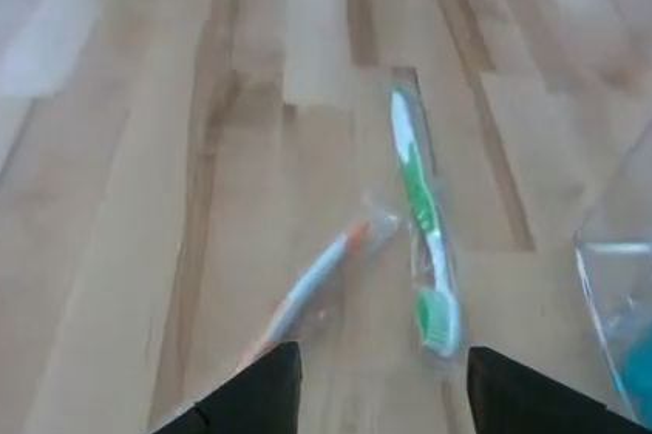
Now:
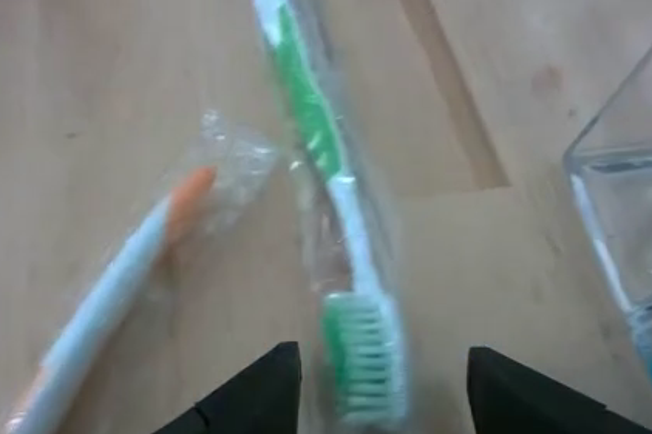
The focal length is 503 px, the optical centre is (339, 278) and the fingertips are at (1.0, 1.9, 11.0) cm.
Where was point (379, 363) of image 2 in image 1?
[444, 322]
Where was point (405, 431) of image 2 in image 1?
[452, 356]
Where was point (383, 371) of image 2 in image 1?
[446, 326]
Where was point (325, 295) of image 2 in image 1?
[419, 288]
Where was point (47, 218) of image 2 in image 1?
[286, 238]
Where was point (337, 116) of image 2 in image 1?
[435, 203]
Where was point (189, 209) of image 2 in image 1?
[354, 242]
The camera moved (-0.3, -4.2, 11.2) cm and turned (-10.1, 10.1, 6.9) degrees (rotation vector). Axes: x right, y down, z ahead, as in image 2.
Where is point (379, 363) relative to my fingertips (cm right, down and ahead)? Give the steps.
Match in image 1: (444, 322)
Lens distortion: small
With the camera's turn undone = (444, 322) rotated by (10.1, -10.1, -6.9) degrees = (353, 226)
Parallax in y = 226 - 363 = -137 px
Pixels from centre = 226 - 278 = -52 px
Depth = (focal length × move down - pixels from centre × move ahead) / parallax = (503 × (-4.2) - (-52) × 11.2) / (-137) = (-2112.6 - (-582.4)) / (-137) = -1530.2 / (-137) = 11.2 cm
Right of the camera = (x - centre x) × depth / focal length = (379 - 339) × 11.2 / 503 = 0.9 cm
Down from the camera = (y - centre y) × depth / focal length = (363 - 278) × 11.2 / 503 = 1.9 cm
Offset = (right, down, depth) - fingertips = (0.9, 1.9, 11.2) - (1.0, 1.9, 11.0) = (-0.1, 0.0, 0.2) cm
Would the fingertips close on that exact spot? yes
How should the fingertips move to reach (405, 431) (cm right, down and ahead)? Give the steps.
Match in image 1: (452, 356)
Lens distortion: small
With the camera's turn undone = (452, 356) rotated by (10.1, -10.1, -6.9) degrees = (364, 258)
Parallax in y = 258 - 431 = -173 px
Pixels from centre = 258 - 278 = -20 px
Depth = (focal length × move down - pixels from centre × move ahead) / parallax = (503 × (-4.2) - (-20) × 11.2) / (-173) = (-2112.6 - (-224)) / (-173) = -1888.6 / (-173) = 10.9 cm
Right of the camera = (x - centre x) × depth / focal length = (405 - 339) × 10.9 / 503 = 1.4 cm
Down from the camera = (y - centre y) × depth / focal length = (431 - 278) × 10.9 / 503 = 3.3 cm
Offset = (right, down, depth) - fingertips = (1.4, 3.3, 10.9) - (1.0, 1.9, 11.0) = (0.4, 1.4, -0.1) cm
Would the fingertips close on that exact spot? maybe
